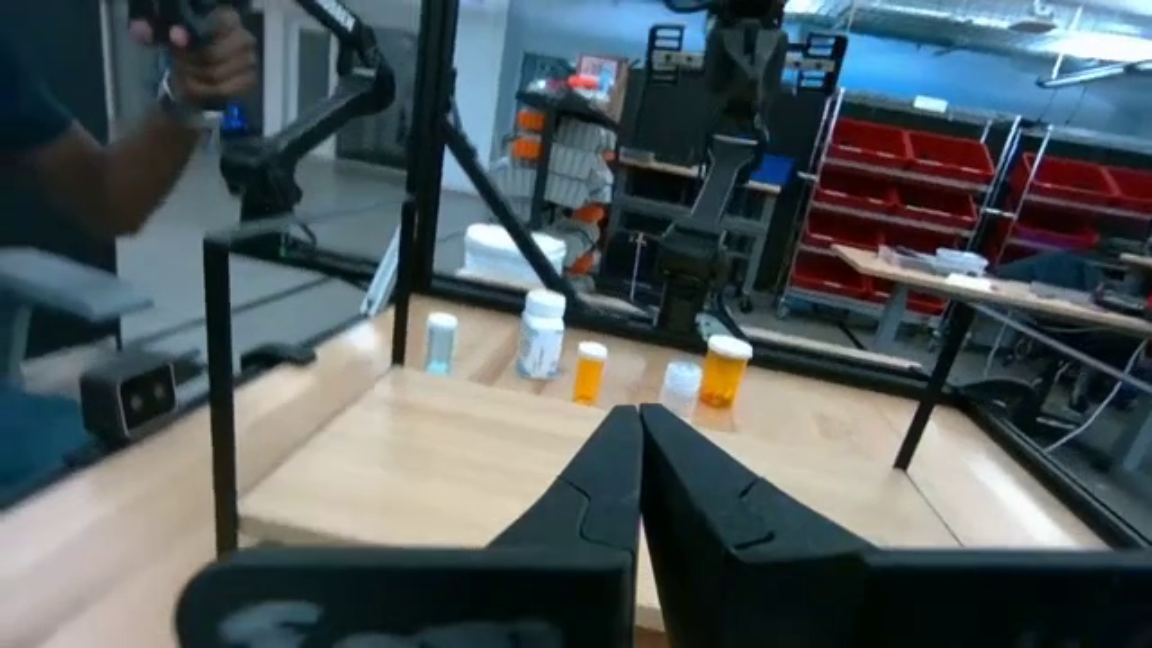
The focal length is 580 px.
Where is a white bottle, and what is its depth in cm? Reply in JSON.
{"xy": [542, 323], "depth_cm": 57.9}
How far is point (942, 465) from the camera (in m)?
0.57
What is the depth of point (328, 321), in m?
0.65
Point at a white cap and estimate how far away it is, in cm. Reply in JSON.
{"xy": [729, 348], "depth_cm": 59.5}
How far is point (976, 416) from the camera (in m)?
0.69
